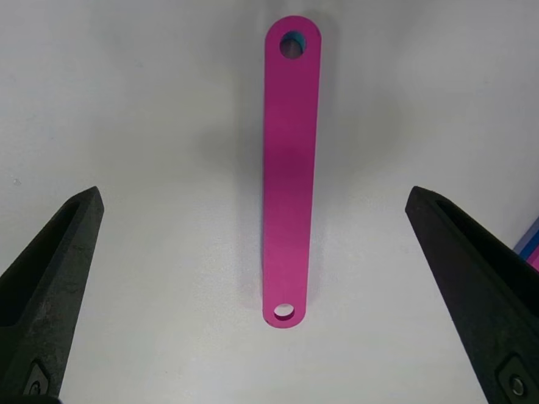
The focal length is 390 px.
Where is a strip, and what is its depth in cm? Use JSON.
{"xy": [289, 170], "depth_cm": 15.7}
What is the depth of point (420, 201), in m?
0.113
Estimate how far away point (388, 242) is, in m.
0.181
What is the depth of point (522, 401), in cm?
7.4
